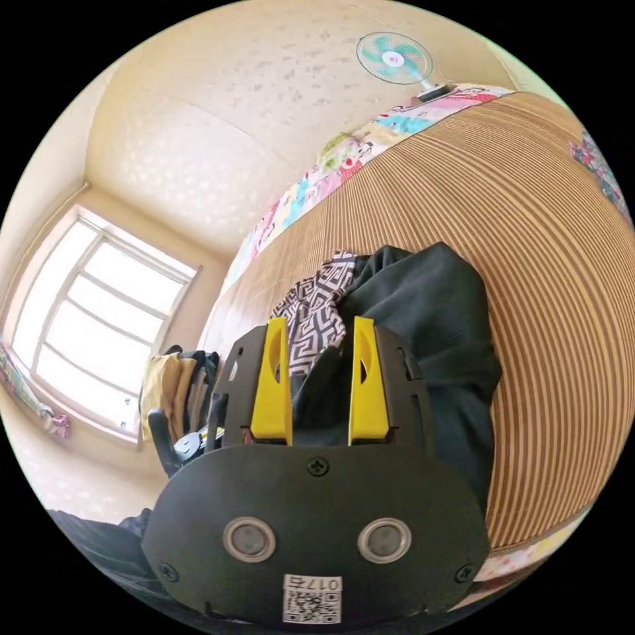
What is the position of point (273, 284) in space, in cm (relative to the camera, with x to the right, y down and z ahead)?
(-14.7, -13.0, 59.9)

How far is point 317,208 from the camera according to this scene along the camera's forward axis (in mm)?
653

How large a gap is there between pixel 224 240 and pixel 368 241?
201.7 centimetres

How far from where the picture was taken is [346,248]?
0.386 m

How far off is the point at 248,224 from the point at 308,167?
2.710 ft

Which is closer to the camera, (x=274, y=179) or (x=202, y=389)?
(x=202, y=389)

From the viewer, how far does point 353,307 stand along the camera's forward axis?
27.0cm

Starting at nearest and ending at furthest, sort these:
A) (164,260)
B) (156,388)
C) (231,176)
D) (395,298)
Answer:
(395,298)
(156,388)
(231,176)
(164,260)

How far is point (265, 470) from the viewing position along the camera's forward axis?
0.043 metres

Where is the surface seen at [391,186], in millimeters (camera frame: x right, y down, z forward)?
(180, -335, 359)

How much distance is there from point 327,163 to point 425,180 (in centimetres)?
81.8

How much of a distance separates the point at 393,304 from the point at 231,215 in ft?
6.317

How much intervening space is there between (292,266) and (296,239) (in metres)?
0.162

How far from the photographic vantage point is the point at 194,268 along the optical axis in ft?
5.996

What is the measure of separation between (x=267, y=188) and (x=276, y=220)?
0.545 meters

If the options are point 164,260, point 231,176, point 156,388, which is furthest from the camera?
point 164,260

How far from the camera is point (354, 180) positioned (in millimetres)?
529

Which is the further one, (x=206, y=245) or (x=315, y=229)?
(x=206, y=245)

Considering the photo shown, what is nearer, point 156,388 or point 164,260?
point 156,388

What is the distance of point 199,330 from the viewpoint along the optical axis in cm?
178.9

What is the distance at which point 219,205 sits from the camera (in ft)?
4.653

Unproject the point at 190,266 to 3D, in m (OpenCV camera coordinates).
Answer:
(-1.477, -0.659, 1.799)

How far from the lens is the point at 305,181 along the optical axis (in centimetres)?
105.9
